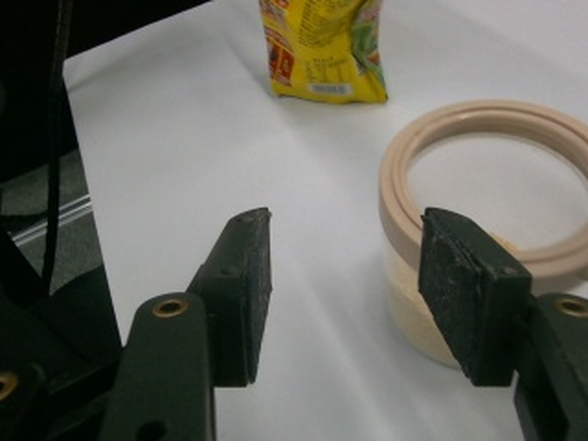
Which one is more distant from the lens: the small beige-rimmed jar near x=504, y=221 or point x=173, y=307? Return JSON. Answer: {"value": "small beige-rimmed jar near x=504, y=221"}
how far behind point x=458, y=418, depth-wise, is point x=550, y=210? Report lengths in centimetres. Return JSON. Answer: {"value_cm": 5.0}
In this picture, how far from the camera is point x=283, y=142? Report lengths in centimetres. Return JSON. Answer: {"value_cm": 30.2}
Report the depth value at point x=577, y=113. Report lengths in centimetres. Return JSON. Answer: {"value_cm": 25.8}
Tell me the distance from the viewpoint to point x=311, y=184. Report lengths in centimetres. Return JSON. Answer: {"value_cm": 27.0}
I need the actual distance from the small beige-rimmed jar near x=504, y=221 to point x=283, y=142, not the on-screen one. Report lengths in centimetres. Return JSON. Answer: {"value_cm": 16.2}
